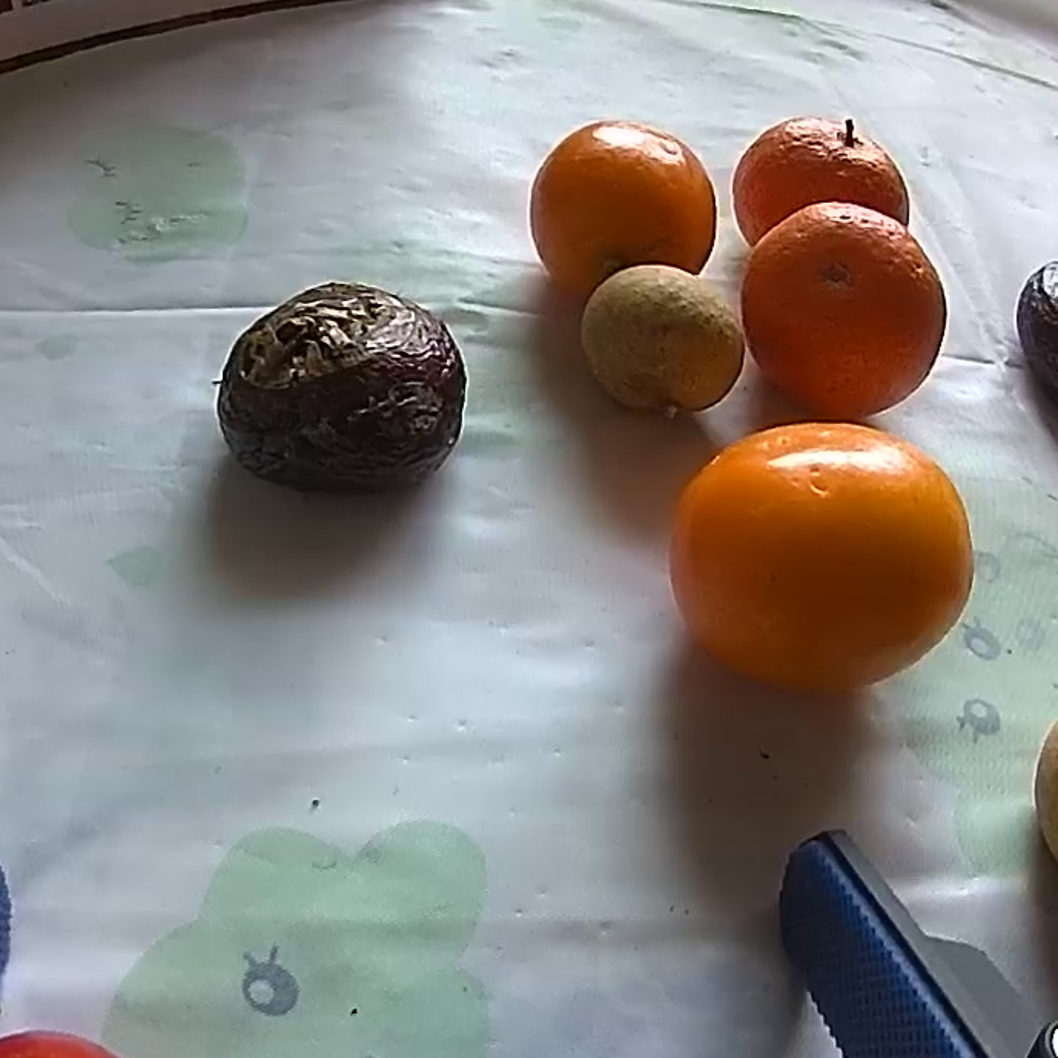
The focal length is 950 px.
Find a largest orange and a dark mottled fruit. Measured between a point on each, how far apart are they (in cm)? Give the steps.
Largest orange: pixel (817, 555), depth: about 10.8 cm
Dark mottled fruit: pixel (340, 387), depth: about 13.7 cm
Offset across the image: about 6.5 cm
Depth offset = 13.7 - 10.8 = 2.9 cm
Straight-line distance = sqrt(offset across the image^2 + depth offset^2) = sqrt(6.5^2 + 2.9^2) = 7.1 cm
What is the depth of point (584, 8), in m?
0.272
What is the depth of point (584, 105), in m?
0.230
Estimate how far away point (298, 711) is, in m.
0.128
